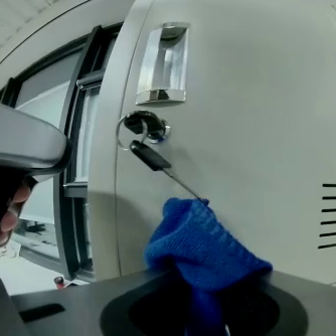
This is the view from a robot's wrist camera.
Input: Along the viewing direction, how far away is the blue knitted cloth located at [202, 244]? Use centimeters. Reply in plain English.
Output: From the viewpoint of this photo, the blue knitted cloth located at [202, 244] is 7.2 cm away.
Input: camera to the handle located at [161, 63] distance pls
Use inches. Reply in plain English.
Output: The handle located at [161, 63] has a depth from the camera of 5.3 in.
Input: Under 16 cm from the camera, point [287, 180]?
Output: Yes.
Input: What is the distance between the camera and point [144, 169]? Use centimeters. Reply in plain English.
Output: Along the camera's viewing axis, point [144, 169] is 12.3 cm out.
